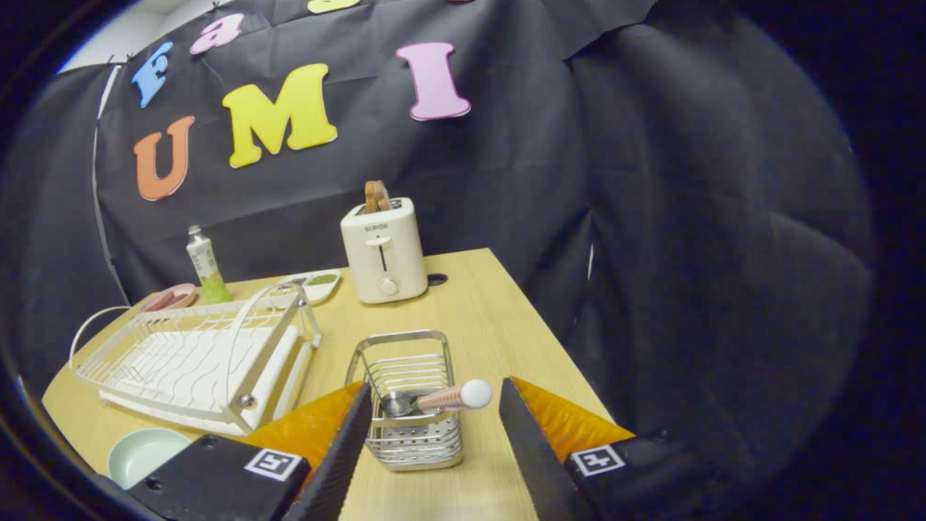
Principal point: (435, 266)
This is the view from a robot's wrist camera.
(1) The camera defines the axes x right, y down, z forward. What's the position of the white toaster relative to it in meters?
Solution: -0.077, -0.033, 0.450
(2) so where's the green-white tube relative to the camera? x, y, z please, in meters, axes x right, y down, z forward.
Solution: -0.512, -0.010, 0.523
